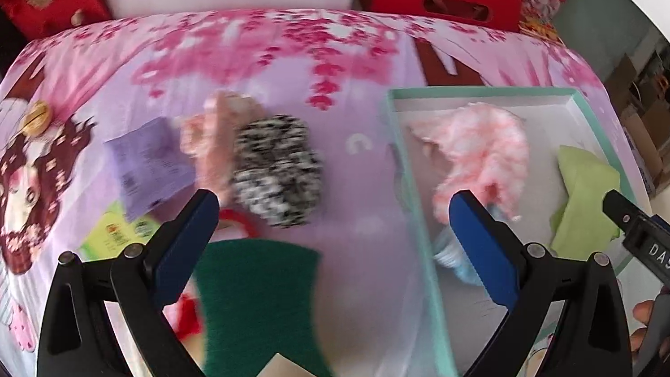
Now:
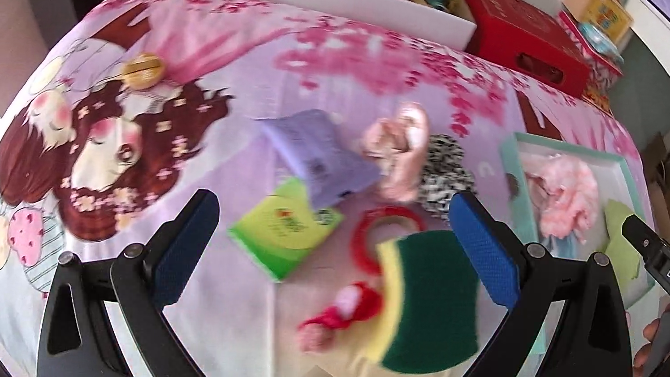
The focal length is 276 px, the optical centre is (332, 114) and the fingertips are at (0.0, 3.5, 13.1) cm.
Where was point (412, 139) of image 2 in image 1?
[207, 132]
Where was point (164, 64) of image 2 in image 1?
[50, 108]
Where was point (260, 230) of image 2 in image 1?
[99, 246]
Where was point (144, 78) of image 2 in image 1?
[36, 126]
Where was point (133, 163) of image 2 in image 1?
[35, 203]
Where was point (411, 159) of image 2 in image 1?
[207, 156]
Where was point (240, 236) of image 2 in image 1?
[88, 253]
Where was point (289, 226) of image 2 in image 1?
[117, 240]
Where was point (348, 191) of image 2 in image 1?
[158, 200]
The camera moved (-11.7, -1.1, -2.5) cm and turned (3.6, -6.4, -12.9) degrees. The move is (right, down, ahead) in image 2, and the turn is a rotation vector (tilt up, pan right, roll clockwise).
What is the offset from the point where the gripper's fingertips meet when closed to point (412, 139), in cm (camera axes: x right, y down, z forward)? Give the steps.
Same point in image 1: (207, 132)
Lens distortion: small
With the camera's turn undone = (207, 132) rotated by (-3.6, 6.4, 12.9) degrees = (239, 124)
Parallax in x = 239 - 412 = -173 px
Pixels from centre = 239 - 332 = -93 px
Depth = (focal length × move right - pixels from centre × move ahead) / parallax = (276 × (-11.7) - (-93) × (-2.5)) / (-173) = (-3229.2 - 232.5) / (-173) = -3461.7 / (-173) = 20.0 cm
Right of the camera ≈ 6.0 cm
Down from the camera ≈ 1.9 cm
Offset = (right, down, depth) - fingertips = (6.0, 1.9, 20.0) - (0.0, 3.5, 13.1) = (6.0, -1.6, 6.9) cm
Would the fingertips close on that exact spot? no
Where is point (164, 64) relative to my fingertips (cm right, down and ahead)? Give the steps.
Same point in image 1: (50, 108)
Lens distortion: too large to triangulate
Estimated depth ≈ 25.0 cm
Right of the camera ≈ -17.7 cm
Down from the camera ≈ -5.3 cm
Offset = (right, down, depth) - fingertips = (-17.7, -5.3, 25.0) - (0.0, 3.5, 13.1) = (-17.7, -8.8, 11.9) cm
Would the fingertips close on that exact spot? no
